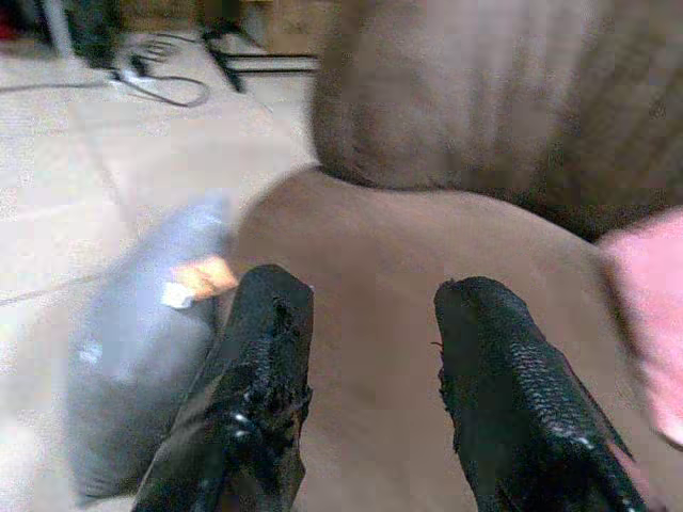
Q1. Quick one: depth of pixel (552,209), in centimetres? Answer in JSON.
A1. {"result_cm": 61.0}

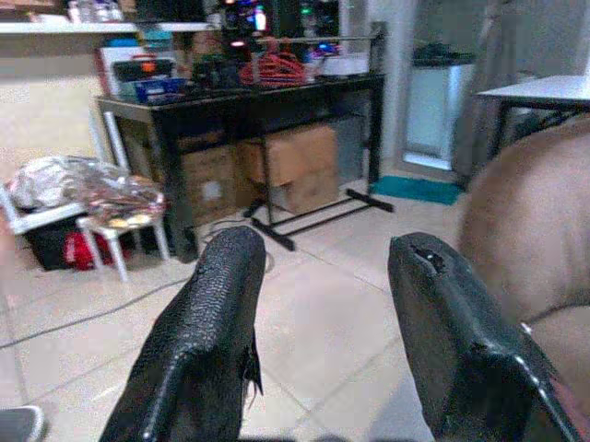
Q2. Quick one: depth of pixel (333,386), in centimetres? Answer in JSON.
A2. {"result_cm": 103.9}

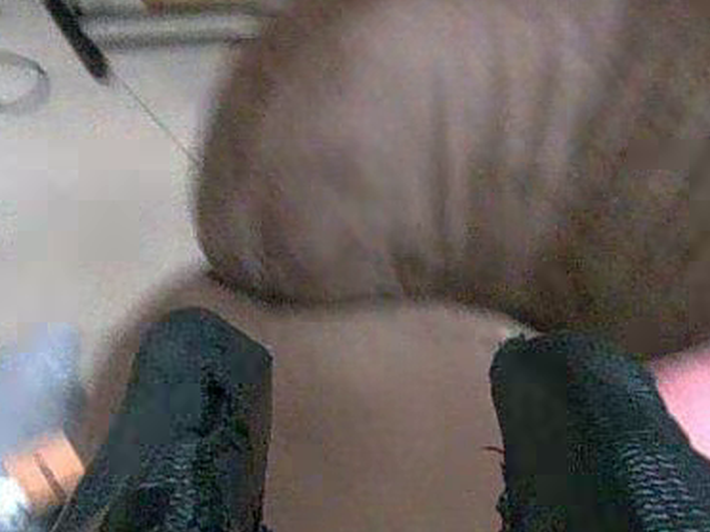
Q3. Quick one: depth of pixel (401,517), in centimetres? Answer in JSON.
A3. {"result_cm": 53.1}

